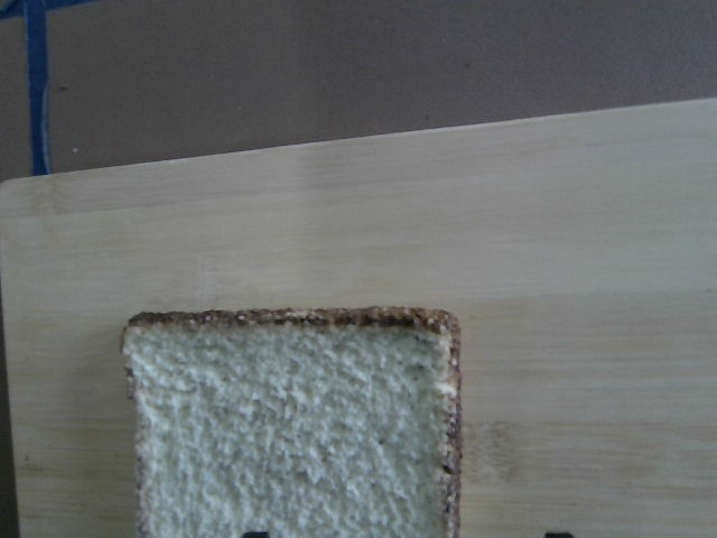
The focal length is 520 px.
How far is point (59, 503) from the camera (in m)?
0.194
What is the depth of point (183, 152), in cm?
19.8
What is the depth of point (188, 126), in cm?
19.7
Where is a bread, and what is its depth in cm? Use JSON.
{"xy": [289, 423], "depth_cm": 15.7}
